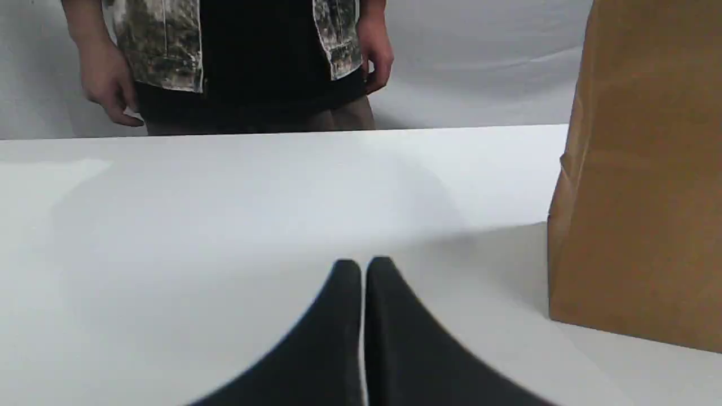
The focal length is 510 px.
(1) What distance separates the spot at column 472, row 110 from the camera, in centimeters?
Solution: 136 cm.
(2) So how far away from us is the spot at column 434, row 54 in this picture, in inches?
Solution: 50 in.
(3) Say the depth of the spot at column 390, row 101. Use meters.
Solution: 1.31 m.
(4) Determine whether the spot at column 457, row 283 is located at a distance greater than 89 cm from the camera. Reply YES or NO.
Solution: NO.
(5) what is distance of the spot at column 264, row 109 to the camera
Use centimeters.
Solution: 82 cm.
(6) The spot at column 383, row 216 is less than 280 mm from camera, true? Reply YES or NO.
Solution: NO.
